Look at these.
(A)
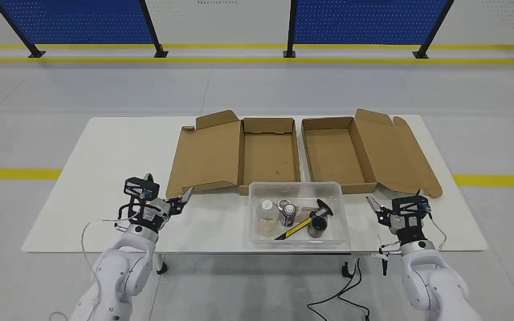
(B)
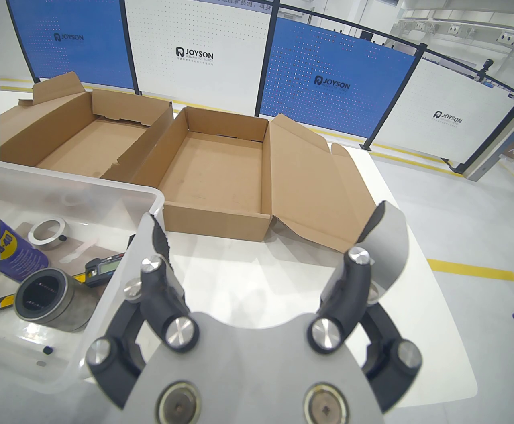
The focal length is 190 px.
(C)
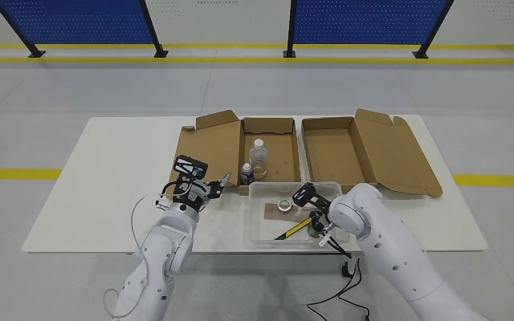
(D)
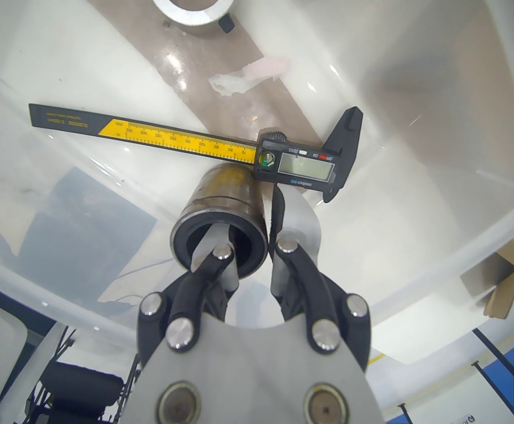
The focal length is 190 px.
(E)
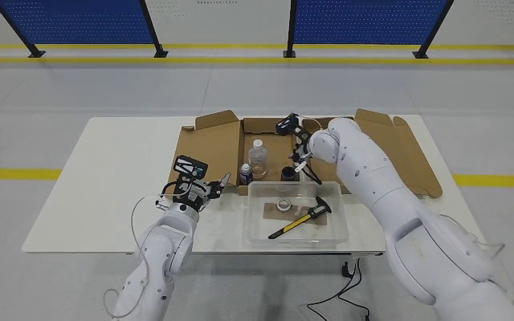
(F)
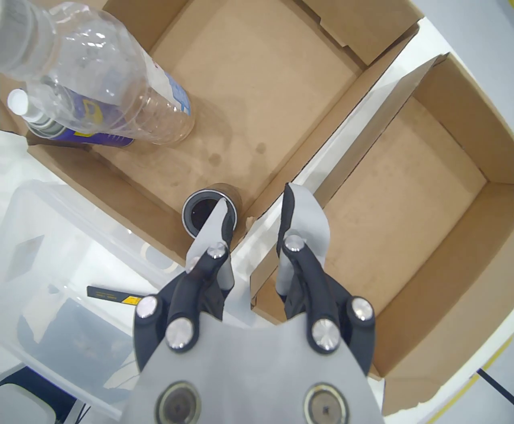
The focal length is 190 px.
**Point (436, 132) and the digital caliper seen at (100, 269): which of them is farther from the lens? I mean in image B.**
point (436, 132)

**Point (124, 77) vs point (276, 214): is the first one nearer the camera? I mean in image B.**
no

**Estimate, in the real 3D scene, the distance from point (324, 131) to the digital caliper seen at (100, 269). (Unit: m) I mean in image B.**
2.63m

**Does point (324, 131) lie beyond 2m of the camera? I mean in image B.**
yes

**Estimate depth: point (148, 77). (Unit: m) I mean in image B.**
2.17m

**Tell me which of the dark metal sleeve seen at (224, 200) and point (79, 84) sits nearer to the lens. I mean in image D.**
the dark metal sleeve seen at (224, 200)

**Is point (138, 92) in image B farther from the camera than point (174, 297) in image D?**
yes

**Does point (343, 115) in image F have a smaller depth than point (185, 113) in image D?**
no

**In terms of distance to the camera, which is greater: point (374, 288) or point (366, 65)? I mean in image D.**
point (374, 288)

